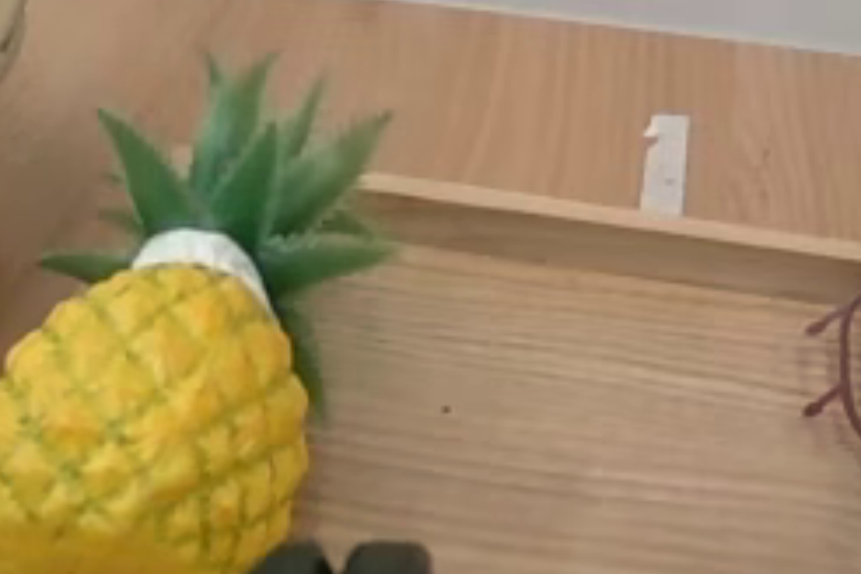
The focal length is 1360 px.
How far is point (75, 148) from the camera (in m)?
0.402
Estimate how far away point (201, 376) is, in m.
0.228
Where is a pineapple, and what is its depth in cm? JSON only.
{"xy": [134, 456], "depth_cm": 21.6}
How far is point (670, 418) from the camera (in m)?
0.307
